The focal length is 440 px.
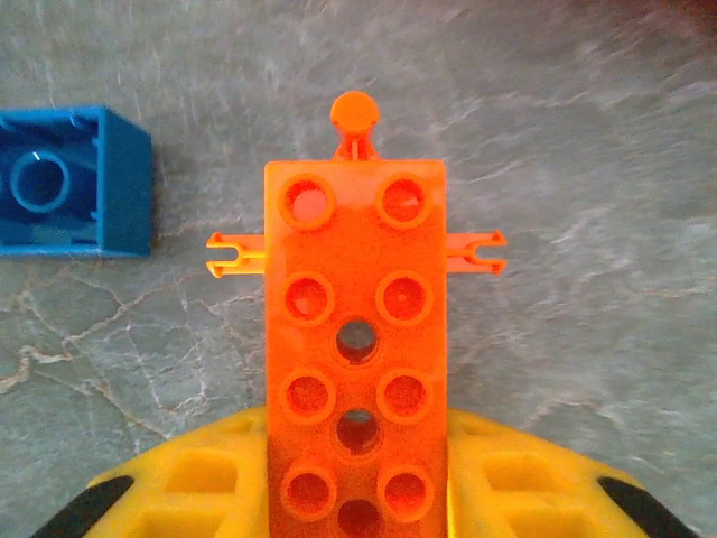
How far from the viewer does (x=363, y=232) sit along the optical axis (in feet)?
0.24

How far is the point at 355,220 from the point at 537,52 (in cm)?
7.6

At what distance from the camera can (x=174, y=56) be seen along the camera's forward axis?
0.12 m

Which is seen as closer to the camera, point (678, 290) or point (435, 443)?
point (435, 443)

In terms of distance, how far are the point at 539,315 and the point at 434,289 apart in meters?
0.05

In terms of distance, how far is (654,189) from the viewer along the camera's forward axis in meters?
0.11

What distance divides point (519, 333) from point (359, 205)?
0.197ft

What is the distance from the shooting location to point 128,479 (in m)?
0.06

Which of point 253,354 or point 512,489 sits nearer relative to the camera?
point 512,489

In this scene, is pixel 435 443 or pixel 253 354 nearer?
pixel 435 443

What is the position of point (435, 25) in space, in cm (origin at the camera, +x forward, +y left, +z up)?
(11.3, -1.9, 6.2)

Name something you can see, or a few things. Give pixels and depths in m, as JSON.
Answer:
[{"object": "blue brick", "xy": [70, 179], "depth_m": 0.095}, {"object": "long orange brick", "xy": [356, 336], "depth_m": 0.102}]

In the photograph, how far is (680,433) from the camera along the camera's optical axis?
0.11 metres

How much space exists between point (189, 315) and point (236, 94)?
0.06 meters

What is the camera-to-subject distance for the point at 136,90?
0.12 meters

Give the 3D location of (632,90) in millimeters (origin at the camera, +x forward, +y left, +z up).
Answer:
(110, -68, 44)

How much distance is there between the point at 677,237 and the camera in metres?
0.11

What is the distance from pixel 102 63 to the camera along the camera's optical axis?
0.12 m
